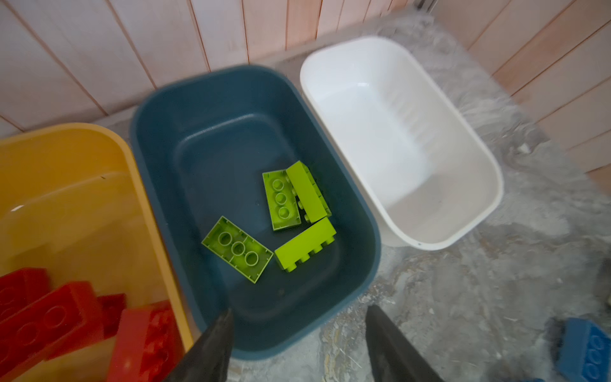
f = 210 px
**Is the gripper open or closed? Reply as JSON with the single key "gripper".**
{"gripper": "open"}

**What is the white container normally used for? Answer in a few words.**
Holding or storing small items

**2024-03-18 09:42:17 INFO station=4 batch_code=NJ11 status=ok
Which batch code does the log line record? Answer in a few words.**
NJ11

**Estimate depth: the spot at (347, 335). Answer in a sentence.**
It's 0.221m away.

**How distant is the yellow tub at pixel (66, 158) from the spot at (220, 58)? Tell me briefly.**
Estimated: 0.214m.

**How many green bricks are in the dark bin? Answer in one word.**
Four

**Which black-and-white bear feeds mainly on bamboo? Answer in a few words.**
The giant panda

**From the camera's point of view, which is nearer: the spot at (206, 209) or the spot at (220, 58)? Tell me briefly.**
Should be the spot at (206, 209).

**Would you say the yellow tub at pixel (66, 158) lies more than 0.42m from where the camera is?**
No.

